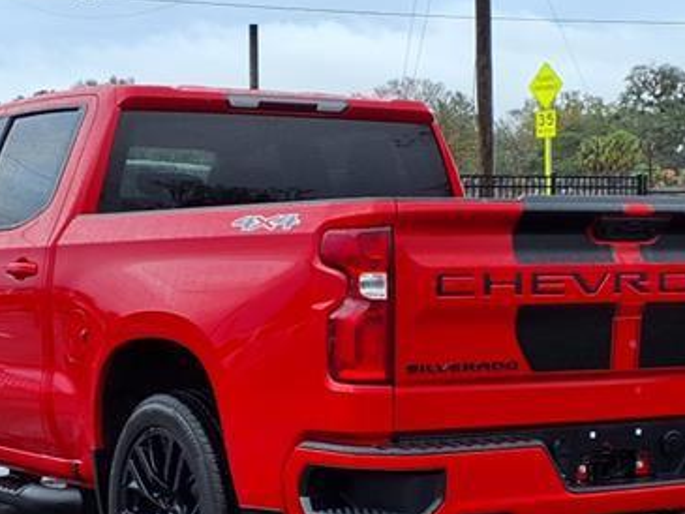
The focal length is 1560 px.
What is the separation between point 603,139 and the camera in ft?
196

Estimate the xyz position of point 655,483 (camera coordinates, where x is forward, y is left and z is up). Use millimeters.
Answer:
(5039, -1013, -731)

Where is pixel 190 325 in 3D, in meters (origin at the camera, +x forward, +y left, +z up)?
(5.12, 0.50, -0.23)

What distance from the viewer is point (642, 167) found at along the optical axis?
58.2 m

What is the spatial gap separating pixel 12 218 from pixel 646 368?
9.14ft

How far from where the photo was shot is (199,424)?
5.16m

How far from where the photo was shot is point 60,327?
585 centimetres

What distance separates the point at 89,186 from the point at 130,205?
0.58 feet

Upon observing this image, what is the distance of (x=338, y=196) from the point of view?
6531mm

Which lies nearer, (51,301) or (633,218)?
(633,218)

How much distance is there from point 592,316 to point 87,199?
210 cm

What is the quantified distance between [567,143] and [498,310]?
67845 mm

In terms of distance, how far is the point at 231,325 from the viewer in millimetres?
4921

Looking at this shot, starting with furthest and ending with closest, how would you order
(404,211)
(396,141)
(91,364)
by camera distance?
(396,141) > (91,364) > (404,211)

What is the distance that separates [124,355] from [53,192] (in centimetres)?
92

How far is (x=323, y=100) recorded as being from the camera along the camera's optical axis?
21.7 feet

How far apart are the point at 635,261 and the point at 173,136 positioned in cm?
208

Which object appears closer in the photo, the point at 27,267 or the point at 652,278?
the point at 652,278

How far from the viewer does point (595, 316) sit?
493 centimetres

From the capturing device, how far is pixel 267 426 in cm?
480

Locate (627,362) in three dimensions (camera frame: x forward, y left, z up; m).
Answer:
(5.01, -0.91, -0.34)

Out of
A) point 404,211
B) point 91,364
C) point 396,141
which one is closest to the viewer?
point 404,211

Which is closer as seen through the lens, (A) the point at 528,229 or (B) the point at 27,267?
(A) the point at 528,229
